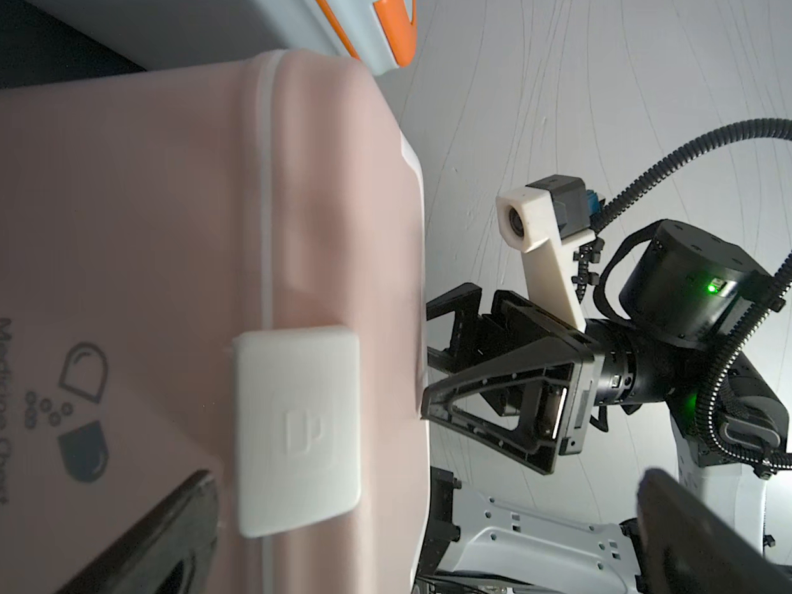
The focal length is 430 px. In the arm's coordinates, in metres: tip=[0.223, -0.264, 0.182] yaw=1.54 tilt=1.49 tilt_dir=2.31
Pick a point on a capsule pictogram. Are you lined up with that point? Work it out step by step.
Capsule pictogram: at (83, 413)
Going straight down, the gripper lands at: (246, 493)
Error right in the image ≈ 0.017 m, ignoring height (the point only appears left of the landing spot because of the viewpoint)
Error up in the image ≈ 0.017 m
Image right, in the arm's axes = (cos(yaw), sin(yaw)) = (cos(1.54), sin(1.54)) = (0.031, 1.000)
Image up, in the arm's axes = (-sin(yaw), cos(yaw)) = (-1.000, 0.031)
Move = error right × image right + error up × image up = 0.017 × (0.031, 1.000) + 0.017 × (-1.000, 0.031) = (-0.016, 0.018) m
Target = tip + move = (0.223, -0.264) + (-0.016, 0.018) = (0.207, -0.246) m
Length of the move = √((-0.016)² + 0.018²) = 0.024 m
Lined up (within 0.02 m)? 0.024 ≥ 0.02, so no
